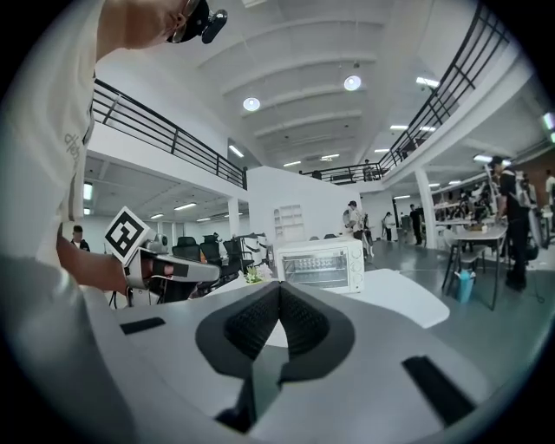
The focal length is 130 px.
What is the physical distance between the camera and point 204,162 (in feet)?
10.350

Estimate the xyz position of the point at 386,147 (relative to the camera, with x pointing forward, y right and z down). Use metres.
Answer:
(5.808, 6.277, -4.197)

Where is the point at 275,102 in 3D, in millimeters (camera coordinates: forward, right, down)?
(4397, -142, -4876)

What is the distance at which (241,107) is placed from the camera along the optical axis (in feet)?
14.508

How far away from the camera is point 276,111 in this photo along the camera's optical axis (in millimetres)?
4847

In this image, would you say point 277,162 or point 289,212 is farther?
point 277,162

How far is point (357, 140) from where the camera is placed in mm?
6017

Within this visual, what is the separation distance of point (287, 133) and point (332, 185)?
4.082 metres

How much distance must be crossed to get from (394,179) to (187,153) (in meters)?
6.730

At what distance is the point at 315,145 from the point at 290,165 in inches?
87.28

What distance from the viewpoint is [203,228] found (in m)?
7.363

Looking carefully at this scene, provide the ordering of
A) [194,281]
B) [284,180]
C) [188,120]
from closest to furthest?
[194,281], [188,120], [284,180]

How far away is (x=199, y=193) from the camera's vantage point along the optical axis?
3.971m

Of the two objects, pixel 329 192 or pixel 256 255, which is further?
pixel 329 192

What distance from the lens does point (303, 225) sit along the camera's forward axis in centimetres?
426.1

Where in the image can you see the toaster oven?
[317,264]

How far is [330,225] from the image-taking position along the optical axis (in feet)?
13.377

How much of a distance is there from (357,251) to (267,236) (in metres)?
4.059
